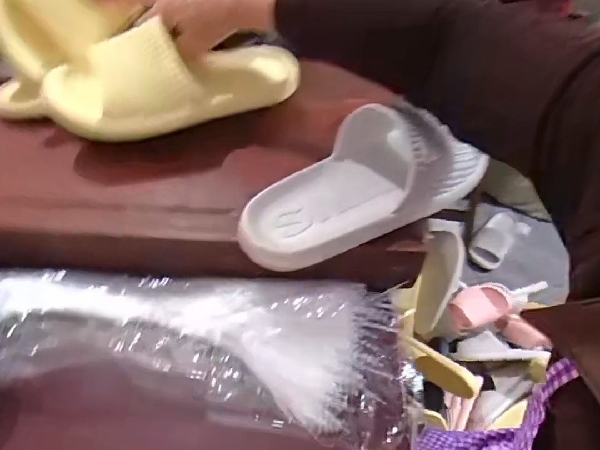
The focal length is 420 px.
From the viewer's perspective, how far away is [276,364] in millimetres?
368

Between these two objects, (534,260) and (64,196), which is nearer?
(64,196)

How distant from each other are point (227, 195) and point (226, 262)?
86 mm

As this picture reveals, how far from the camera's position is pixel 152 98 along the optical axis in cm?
39.8

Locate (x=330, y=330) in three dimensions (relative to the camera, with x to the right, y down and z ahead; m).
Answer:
(0.028, 0.096, 0.375)

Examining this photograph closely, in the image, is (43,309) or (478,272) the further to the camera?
(478,272)

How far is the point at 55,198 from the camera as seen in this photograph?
41.3 centimetres

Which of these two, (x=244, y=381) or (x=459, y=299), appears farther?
(x=459, y=299)

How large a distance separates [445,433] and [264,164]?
0.38 metres

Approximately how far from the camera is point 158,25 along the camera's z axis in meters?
0.40

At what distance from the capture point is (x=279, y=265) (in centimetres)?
35.3

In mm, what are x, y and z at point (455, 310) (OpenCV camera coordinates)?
(398, 222, 1092)

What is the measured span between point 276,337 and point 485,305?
0.88 metres

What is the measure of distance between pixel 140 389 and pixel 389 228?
0.27 m

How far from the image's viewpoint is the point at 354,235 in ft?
1.20

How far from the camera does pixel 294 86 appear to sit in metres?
0.49

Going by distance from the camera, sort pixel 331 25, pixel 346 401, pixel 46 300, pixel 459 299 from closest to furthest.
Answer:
pixel 346 401 < pixel 46 300 < pixel 331 25 < pixel 459 299

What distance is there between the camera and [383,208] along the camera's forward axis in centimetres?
38.7

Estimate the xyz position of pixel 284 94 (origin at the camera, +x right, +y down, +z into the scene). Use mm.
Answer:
(-19, -150, 493)

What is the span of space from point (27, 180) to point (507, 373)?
43.04 inches

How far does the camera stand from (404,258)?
1.285 ft

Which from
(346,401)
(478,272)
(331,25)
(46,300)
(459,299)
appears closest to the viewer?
(346,401)

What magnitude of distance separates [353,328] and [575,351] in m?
0.20
